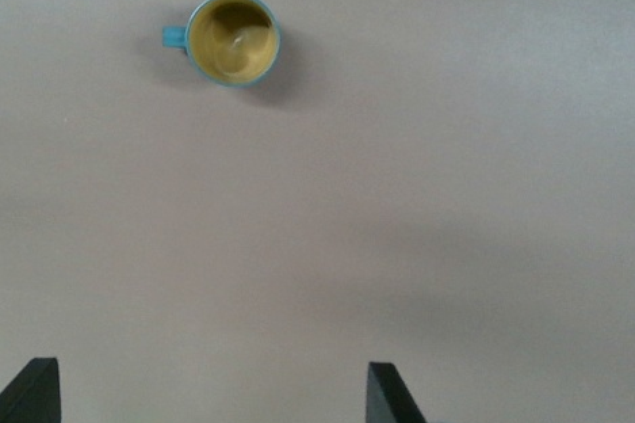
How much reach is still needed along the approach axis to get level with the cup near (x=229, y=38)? Roughly 15.7 inches ahead of the tips.
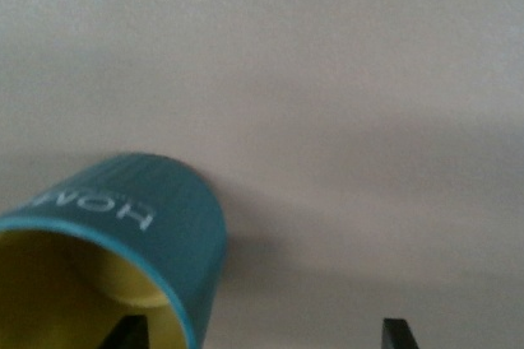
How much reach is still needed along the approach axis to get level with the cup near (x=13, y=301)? Roughly 0.6 inches ahead of the tips.
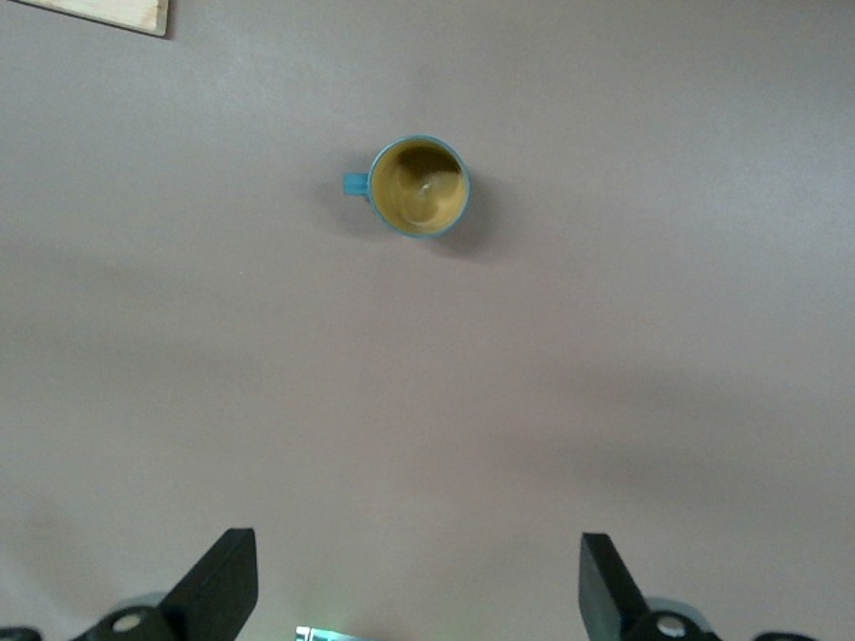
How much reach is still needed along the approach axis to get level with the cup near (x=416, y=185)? Roughly 15.3 inches ahead of the tips.
